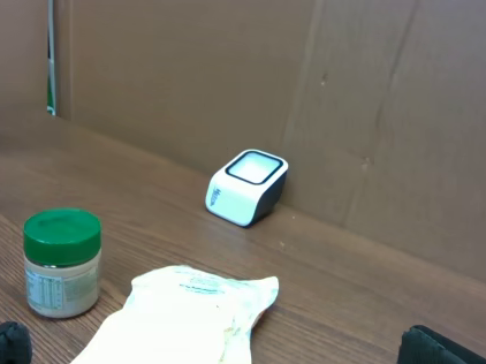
[request] If the gripper moves right in the camera's view, relative to the white pouch is it heading toward it or away from it?
[reply] away from it
[request] If you pan a magnifier downward starting at the photo's top edge, which of the green lid or the white pouch does it pass over first?
[reply] the green lid
[request] From the camera's view, a person staring at the white pouch hears 'look at the green lid'. Which way do they turn, left or right?
[reply] left
[request] Scrolling through this picture from its upper end, which of the green lid or the white pouch do you come across first?
[reply] the green lid
[request] To approach the green lid from its side facing toward the gripper, should you come in from the left or right, in the camera's view?
[reply] right
